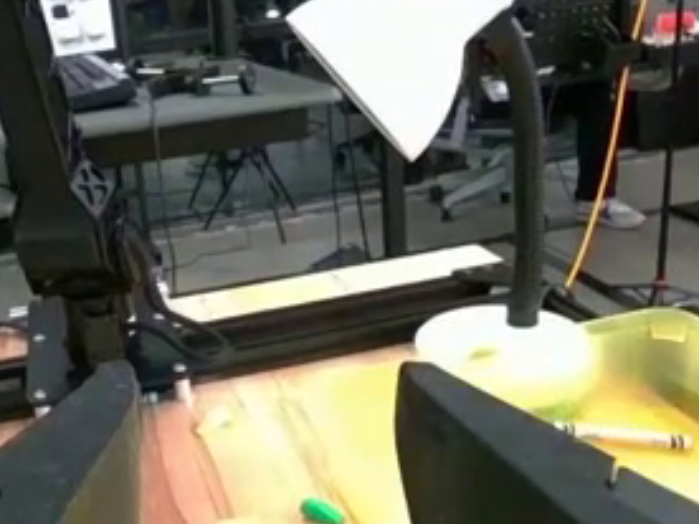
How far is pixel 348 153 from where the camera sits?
366.5 cm

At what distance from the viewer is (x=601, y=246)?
10.414 feet

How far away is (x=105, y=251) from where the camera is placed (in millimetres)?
575

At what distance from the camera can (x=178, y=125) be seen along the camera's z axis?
3.258 ft

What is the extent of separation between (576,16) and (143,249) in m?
2.039

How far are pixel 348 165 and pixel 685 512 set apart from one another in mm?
3616

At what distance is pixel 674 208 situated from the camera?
3.536 meters

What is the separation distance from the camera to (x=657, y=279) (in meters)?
2.857

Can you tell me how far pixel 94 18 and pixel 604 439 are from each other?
109.93 inches

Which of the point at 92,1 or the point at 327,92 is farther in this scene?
the point at 92,1

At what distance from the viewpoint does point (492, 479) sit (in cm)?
8.2

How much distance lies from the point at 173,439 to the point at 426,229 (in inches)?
113.44

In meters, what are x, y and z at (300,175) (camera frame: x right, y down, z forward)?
(-0.226, -0.376, 3.608)

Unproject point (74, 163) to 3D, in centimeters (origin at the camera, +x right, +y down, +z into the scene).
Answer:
(-19.1, -6.9, 55.0)

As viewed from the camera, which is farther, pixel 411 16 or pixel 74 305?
pixel 74 305

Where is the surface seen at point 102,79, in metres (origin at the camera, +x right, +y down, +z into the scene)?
(-0.337, -0.250, 1.084)

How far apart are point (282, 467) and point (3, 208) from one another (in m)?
0.600

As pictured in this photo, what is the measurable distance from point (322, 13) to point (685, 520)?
495 millimetres

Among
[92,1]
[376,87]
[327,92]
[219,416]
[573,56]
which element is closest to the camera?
[376,87]

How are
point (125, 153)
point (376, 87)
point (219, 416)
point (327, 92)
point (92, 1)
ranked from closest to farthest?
point (376, 87), point (219, 416), point (125, 153), point (327, 92), point (92, 1)

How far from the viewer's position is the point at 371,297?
0.759m

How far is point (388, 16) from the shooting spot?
0.531 metres

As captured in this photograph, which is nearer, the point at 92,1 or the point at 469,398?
the point at 469,398
